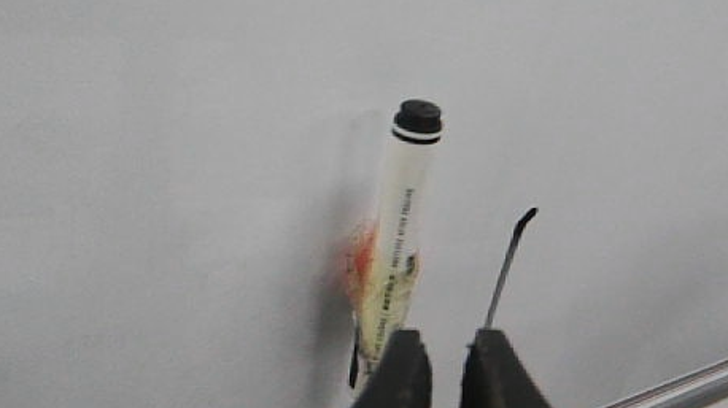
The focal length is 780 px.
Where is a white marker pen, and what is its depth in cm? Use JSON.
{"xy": [415, 130], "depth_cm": 24.8}
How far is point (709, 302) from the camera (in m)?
0.46
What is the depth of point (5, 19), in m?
0.17
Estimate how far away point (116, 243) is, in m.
0.21
